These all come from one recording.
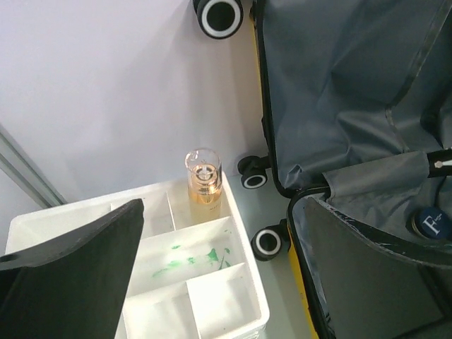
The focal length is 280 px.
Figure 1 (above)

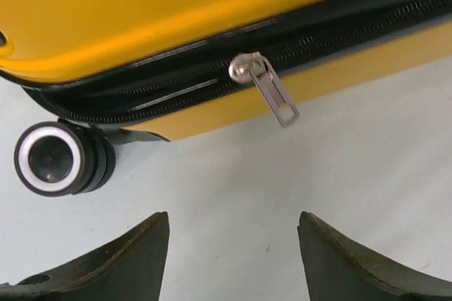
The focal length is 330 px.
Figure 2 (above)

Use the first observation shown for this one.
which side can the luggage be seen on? right
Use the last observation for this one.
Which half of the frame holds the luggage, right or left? left
